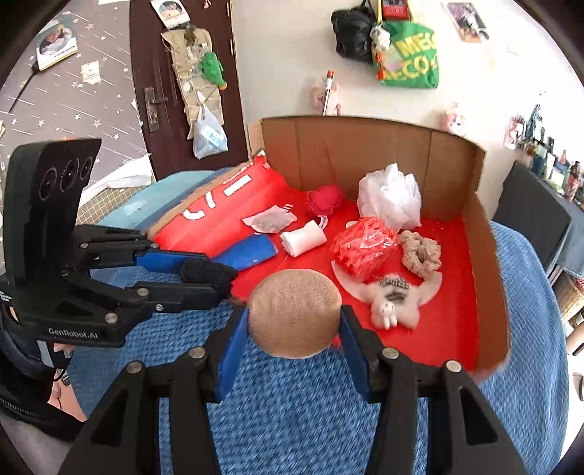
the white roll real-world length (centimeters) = 5.0
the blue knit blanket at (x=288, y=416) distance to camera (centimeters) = 13.4
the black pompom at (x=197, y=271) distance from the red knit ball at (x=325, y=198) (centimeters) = 21.7
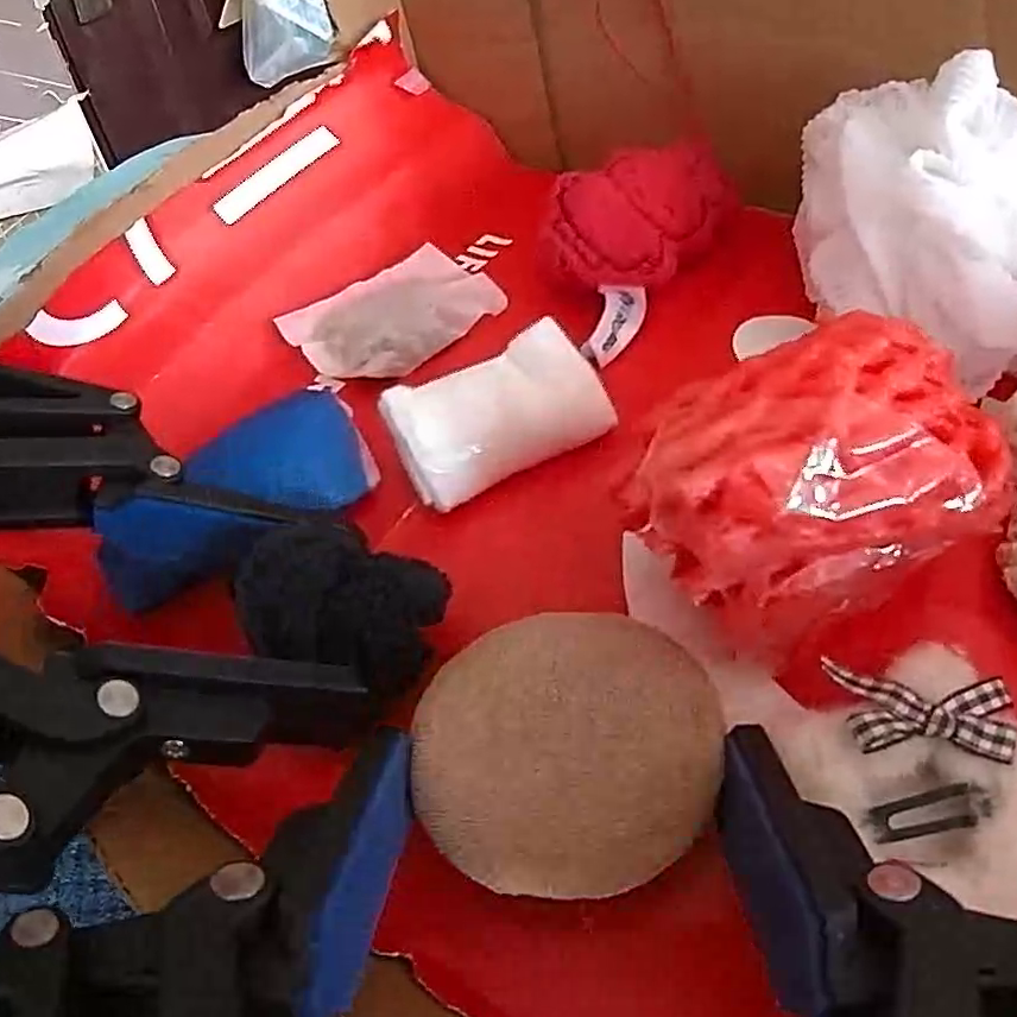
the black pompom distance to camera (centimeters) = 12.0
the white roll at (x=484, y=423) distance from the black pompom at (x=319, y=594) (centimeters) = 5.8
